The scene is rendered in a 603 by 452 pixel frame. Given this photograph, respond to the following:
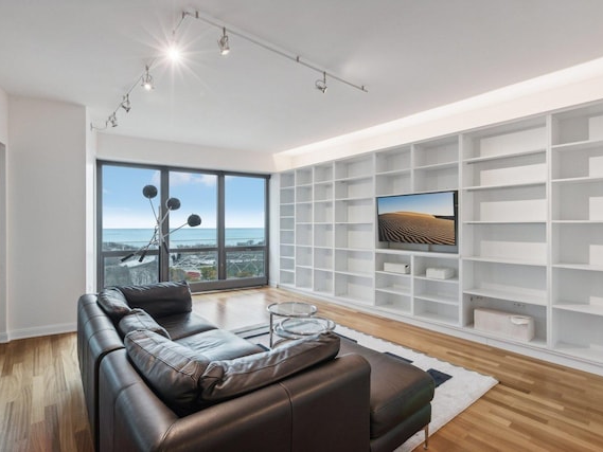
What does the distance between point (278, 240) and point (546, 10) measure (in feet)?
17.6

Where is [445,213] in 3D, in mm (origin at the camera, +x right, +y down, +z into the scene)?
(1708, -150, 3964)

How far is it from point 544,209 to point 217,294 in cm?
500

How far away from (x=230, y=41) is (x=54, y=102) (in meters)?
2.63

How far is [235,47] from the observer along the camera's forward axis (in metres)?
2.63

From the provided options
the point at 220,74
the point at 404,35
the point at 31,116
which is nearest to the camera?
the point at 404,35

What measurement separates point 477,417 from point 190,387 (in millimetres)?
2033

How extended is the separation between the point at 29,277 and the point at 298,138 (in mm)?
3994

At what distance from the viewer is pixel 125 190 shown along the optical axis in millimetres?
5588

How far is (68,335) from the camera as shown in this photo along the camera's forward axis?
3.89 metres

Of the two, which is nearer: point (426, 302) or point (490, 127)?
point (490, 127)

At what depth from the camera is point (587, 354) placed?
9.72 ft

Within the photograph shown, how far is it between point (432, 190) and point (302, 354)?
3.57 metres

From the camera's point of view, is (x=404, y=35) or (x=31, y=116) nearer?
(x=404, y=35)

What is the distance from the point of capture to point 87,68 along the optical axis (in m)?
3.00

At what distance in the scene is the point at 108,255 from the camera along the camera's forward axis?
17.7 feet

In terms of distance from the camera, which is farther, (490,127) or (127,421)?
(490,127)

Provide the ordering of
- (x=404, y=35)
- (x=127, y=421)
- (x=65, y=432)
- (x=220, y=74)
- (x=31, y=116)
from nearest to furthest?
(x=127, y=421)
(x=65, y=432)
(x=404, y=35)
(x=220, y=74)
(x=31, y=116)

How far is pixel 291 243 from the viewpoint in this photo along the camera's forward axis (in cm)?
661

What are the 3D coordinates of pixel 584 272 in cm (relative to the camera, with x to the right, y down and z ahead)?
(270, 45, 319)

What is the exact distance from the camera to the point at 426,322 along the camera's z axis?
413cm

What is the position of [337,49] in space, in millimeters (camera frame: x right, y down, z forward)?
(288, -1411, 2671)

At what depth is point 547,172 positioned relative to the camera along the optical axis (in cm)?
314
